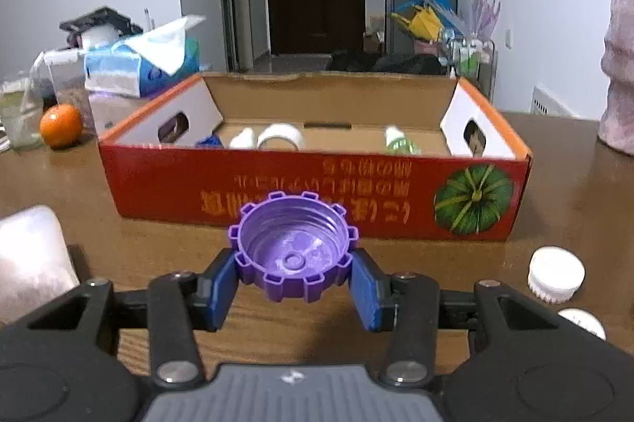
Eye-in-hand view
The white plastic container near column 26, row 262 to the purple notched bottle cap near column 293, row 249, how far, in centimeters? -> 17.8
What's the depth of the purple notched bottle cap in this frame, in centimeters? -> 15.3
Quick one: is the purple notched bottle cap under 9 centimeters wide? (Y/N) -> Y
